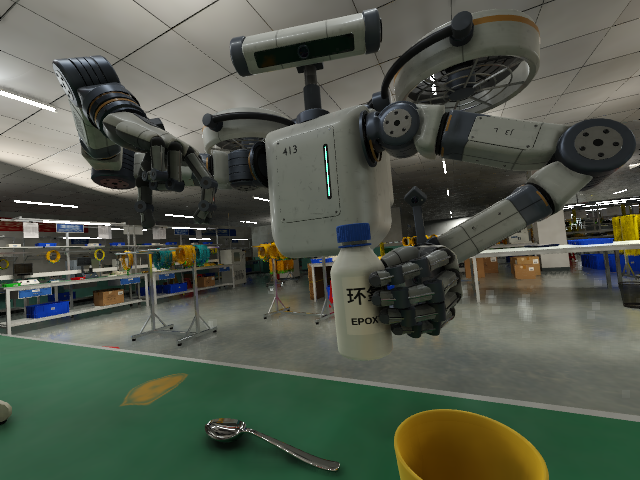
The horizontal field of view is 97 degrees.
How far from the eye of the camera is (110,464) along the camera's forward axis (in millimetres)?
245

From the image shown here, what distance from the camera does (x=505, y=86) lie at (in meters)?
0.618

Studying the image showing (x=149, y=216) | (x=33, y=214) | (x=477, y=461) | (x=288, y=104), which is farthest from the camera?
(x=33, y=214)

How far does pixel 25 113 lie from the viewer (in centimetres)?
301.4

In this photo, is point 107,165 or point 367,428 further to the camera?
point 107,165

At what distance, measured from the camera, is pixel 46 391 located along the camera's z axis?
1.336 feet

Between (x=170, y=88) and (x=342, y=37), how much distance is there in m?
2.939

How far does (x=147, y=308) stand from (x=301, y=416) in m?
7.367

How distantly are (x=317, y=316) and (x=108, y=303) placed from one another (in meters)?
5.015

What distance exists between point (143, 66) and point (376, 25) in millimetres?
2763

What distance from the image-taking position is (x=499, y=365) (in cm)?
213.2

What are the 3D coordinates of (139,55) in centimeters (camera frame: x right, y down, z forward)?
(-148.9, -152.2, 231.6)

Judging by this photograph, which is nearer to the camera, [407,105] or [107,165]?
[407,105]

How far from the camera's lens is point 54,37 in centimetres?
207.1

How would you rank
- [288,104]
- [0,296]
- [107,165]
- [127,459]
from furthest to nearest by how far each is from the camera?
[0,296], [288,104], [107,165], [127,459]

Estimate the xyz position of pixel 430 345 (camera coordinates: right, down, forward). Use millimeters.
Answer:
(1048, 1000, 2663)

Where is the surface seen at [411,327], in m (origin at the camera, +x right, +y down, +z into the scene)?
(0.082, 0.078, 0.250)

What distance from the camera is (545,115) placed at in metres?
4.138

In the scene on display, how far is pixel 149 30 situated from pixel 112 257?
386.30 inches

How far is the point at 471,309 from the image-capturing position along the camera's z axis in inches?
153.76

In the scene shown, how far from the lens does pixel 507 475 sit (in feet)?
0.477

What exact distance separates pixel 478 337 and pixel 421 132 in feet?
9.587

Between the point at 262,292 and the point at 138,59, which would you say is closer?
the point at 138,59
